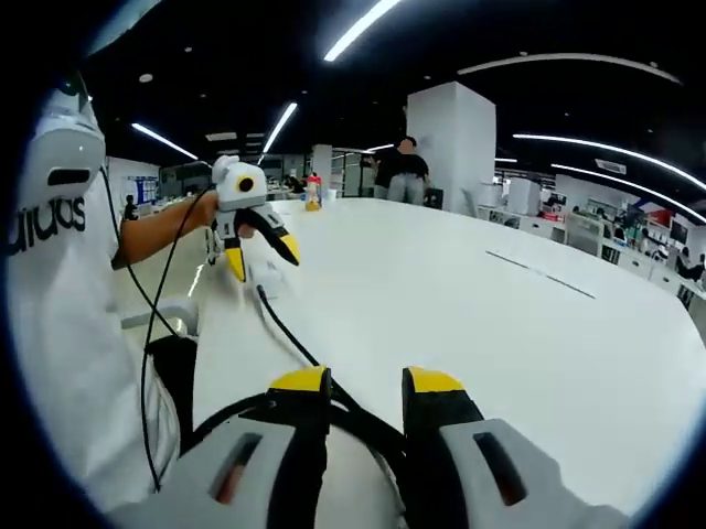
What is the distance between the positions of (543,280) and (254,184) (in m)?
0.545

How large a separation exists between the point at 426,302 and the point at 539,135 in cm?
560.3

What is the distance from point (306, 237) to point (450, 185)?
9.704ft

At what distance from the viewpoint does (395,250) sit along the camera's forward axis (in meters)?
0.497

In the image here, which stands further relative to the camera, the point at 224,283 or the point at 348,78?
the point at 348,78

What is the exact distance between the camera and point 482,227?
2.969 ft

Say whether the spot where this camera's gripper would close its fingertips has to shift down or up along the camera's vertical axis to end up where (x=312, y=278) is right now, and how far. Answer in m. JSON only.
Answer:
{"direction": "up", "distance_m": 0.041}

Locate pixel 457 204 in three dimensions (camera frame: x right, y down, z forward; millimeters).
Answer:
(1312, -922, 3060)

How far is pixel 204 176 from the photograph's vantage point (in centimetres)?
491.7

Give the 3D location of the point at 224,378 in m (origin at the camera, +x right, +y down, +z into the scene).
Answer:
(-0.113, 0.088, 0.146)

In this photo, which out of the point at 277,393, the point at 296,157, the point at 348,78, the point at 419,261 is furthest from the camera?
the point at 296,157

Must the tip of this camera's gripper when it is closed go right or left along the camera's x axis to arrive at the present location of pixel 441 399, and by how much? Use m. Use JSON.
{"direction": "right", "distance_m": 0.018}

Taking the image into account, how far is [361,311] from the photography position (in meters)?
0.261

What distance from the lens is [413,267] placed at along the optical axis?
1.325 ft

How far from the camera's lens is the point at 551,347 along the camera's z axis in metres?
0.184

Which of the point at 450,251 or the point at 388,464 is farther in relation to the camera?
the point at 450,251

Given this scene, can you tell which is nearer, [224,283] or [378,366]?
[378,366]

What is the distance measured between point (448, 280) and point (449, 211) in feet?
10.052

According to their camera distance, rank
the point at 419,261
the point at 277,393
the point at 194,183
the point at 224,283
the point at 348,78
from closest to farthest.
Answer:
the point at 277,393, the point at 224,283, the point at 419,261, the point at 348,78, the point at 194,183

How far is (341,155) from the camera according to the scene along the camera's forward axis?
6.472m

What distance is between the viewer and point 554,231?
1758mm

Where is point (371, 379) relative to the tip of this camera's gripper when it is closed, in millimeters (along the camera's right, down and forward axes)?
(-7, 30, 38)

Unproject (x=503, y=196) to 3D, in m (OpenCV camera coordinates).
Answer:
(1.750, -0.916, 2.478)

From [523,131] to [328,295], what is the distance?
5.631m

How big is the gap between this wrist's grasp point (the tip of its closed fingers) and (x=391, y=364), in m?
0.061

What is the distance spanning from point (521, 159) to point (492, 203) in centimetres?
464.3

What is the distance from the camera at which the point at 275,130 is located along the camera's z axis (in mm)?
4952
